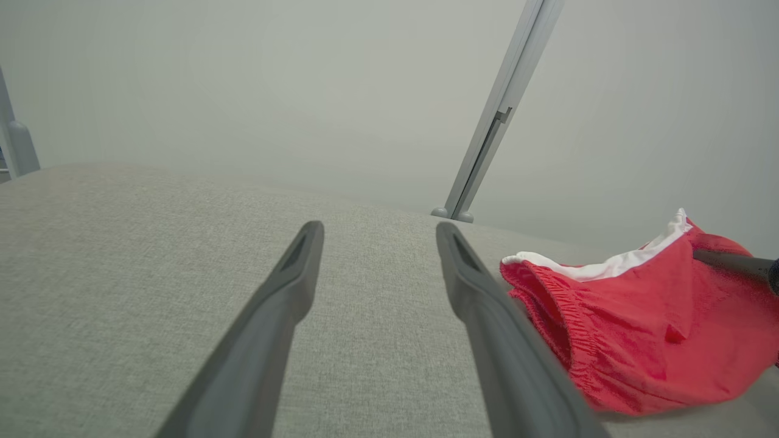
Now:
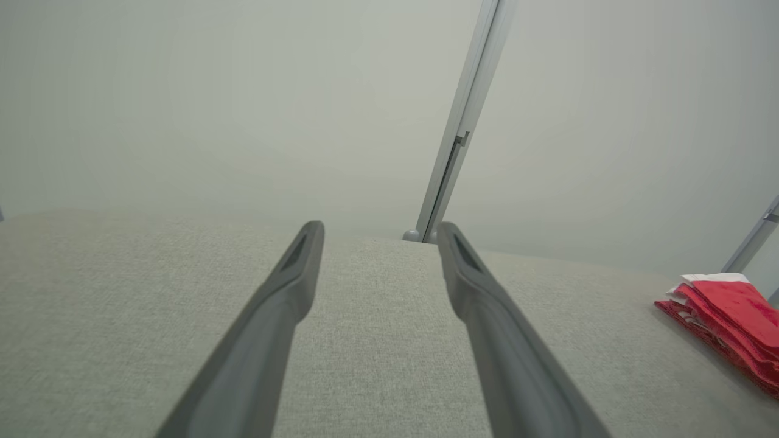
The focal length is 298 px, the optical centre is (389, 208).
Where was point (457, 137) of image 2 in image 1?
[498, 113]
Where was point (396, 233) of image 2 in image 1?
[426, 209]
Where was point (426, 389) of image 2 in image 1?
[472, 368]
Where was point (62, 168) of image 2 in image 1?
[97, 124]
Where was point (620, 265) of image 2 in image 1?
hidden
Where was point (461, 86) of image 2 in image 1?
[508, 55]
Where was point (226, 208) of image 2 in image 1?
[256, 173]
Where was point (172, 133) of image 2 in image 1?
[205, 92]
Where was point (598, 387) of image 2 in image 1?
hidden
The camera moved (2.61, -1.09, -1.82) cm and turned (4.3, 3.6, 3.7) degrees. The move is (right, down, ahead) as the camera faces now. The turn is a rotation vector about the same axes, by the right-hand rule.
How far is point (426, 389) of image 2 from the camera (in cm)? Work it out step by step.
In image 1: (472, 368)
Lens distortion: small
Corrected for the turn = (472, 368) rotated by (-4.3, -3.6, -3.7) degrees = (466, 390)
Disparity in x = 466 − 426 = 40 px
Pixels from centre = 466 − 389 = 77 px
Depth = (focal length × move right − pixels from centre × move ahead) / disparity = (298 × 2.61 − 77 × (-1.82)) / 40 = (777.78 − (-140.14)) / 40 = 917.92 / 40 = 22.9 cm
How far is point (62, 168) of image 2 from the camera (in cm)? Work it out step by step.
In image 1: (97, 124)
Lens distortion: too large to triangulate
Depth by eye ≈ 60.1 cm
